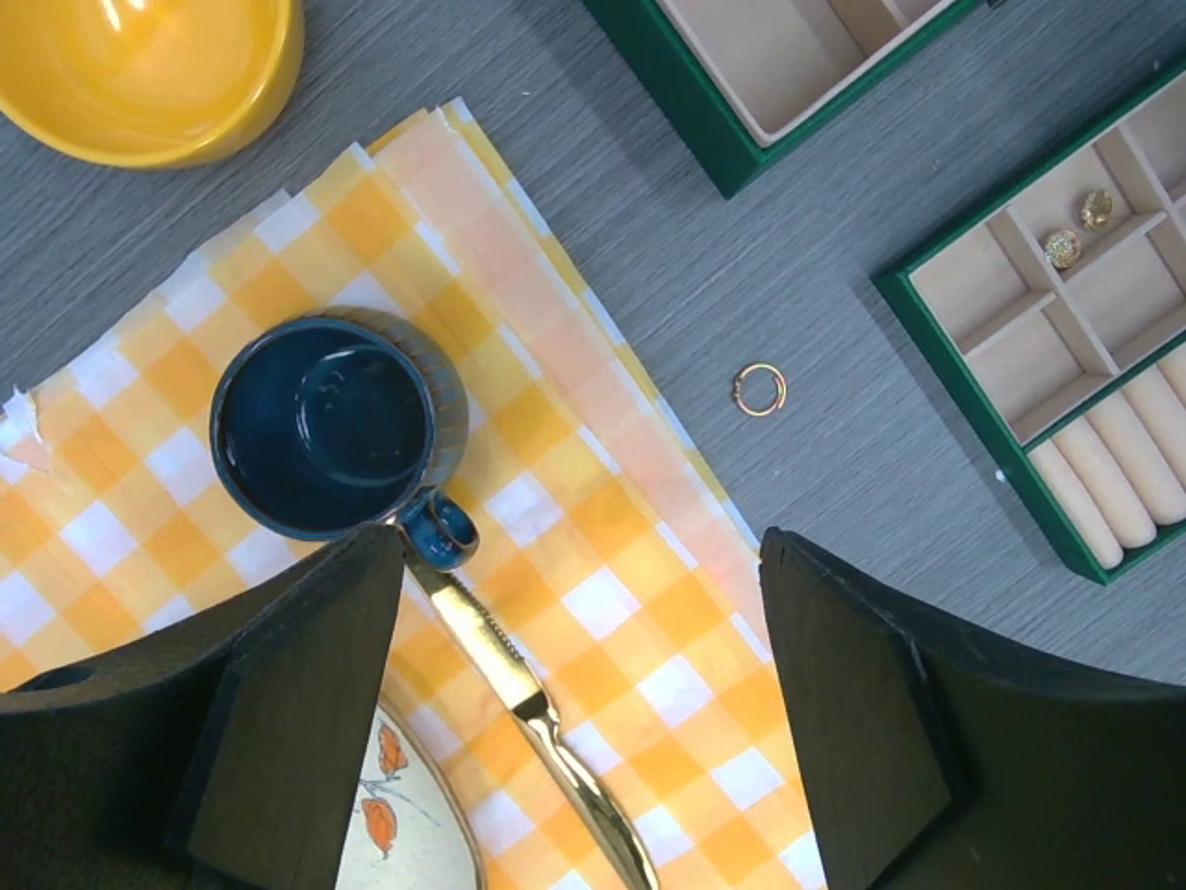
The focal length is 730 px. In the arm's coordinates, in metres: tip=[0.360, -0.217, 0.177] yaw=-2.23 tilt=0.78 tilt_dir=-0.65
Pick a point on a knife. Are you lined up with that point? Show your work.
Knife: at (467, 620)
Where the gripper would land if lowered straight down: (586, 458)
Error right in the image ≈ -0.052 m
Error up in the image ≈ -0.070 m
Image right, in the arm's axes = (cos(yaw), sin(yaw)) = (cos(-2.23), sin(-2.23)) = (-0.612, -0.790)
Image up, in the arm's axes = (-sin(yaw), cos(yaw)) = (0.790, -0.612)
Move = error right * image right + error up * image up = -0.052 * (-0.612, -0.790) + (-0.070) * (0.790, -0.612) = (-0.023, 0.084) m
Goal = tip + move = (0.360, -0.217) + (-0.023, 0.084) = (0.337, -0.133) m
Length of the move = sqrt((-0.023)^2 + 0.084^2) = 0.087 m
Lined up (within 0.02 m)? 0.087 >= 0.02, so no
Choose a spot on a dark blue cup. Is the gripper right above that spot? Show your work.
Dark blue cup: at (340, 416)
Where the gripper would land if lowered straight down: (586, 458)
Error right in the image ≈ -0.102 m
Error up in the image ≈ 0.017 m
Image right, in the arm's axes = (cos(yaw), sin(yaw)) = (cos(-2.23), sin(-2.23)) = (-0.612, -0.790)
Image up, in the arm's axes = (-sin(yaw), cos(yaw)) = (0.790, -0.612)
Move = error right * image right + error up * image up = -0.102 * (-0.612, -0.790) + 0.017 * (0.790, -0.612) = (0.076, 0.070) m
Goal = tip + move = (0.360, -0.217) + (0.076, 0.070) = (0.436, -0.147) m
Length of the move = sqrt(0.076^2 + 0.070^2) = 0.103 m
Lined up (within 0.02 m)? 0.103 >= 0.02, so no
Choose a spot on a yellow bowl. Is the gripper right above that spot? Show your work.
Yellow bowl: at (117, 82)
Where the gripper would land if lowered straight down: (586, 458)
Error right in the image ≈ -0.174 m
Error up in the image ≈ 0.142 m
Image right, in the arm's axes = (cos(yaw), sin(yaw)) = (cos(-2.23), sin(-2.23)) = (-0.612, -0.790)
Image up, in the arm's axes = (-sin(yaw), cos(yaw)) = (0.790, -0.612)
Move = error right * image right + error up * image up = -0.174 * (-0.612, -0.790) + 0.142 * (0.790, -0.612) = (0.219, 0.051) m
Goal = tip + move = (0.360, -0.217) + (0.219, 0.051) = (0.579, -0.166) m
Length of the move = sqrt(0.219^2 + 0.051^2) = 0.225 m
Lined up (within 0.02 m)? 0.225 >= 0.02, so no
